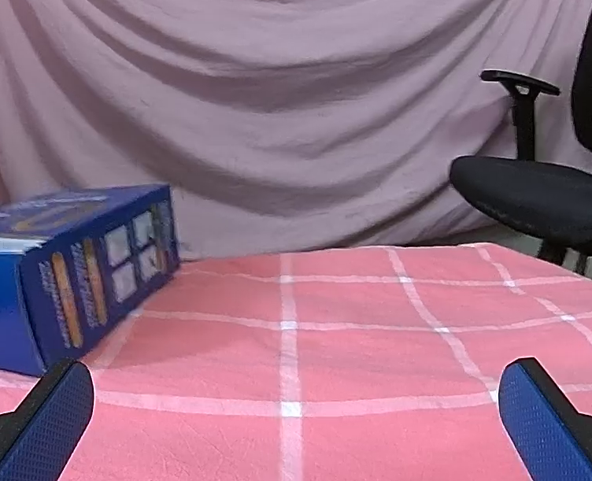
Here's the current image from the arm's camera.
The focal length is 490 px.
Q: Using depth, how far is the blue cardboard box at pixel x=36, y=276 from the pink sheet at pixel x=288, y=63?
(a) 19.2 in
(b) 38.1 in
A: b
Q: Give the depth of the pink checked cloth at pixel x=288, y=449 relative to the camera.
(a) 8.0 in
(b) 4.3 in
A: a
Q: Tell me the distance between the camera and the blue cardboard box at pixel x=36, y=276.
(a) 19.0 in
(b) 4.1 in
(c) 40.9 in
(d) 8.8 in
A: d
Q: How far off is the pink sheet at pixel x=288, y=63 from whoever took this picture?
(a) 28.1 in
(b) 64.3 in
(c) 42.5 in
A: c
